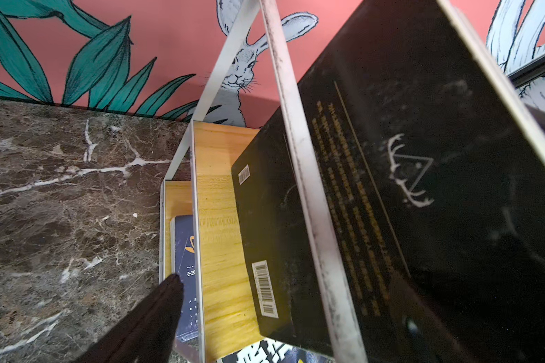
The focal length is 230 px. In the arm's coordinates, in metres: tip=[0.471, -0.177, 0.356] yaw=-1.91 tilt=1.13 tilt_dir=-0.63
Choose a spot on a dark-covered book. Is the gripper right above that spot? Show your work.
Dark-covered book: at (442, 301)
Spot straight below the gripper: (282, 286)
Error right in the image ≈ 0.037 m
Error up in the image ≈ -0.006 m
Image right, in the arm's axes = (cos(yaw), sin(yaw)) = (cos(-1.91), sin(-1.91)) = (-0.333, -0.943)
Image up, in the arm's axes = (-sin(yaw), cos(yaw)) = (0.943, -0.333)
Move = error right × image right + error up × image up = 0.037 × (-0.333, -0.943) + (-0.006) × (0.943, -0.333) = (-0.018, -0.033) m
Goal = tip + move = (0.471, -0.177) + (-0.018, -0.033) = (0.453, -0.210) m
Length of the move = √((-0.018)² + (-0.033)²) = 0.038 m
Lined up (within 0.02 m)? 0.038 ≥ 0.02, so no
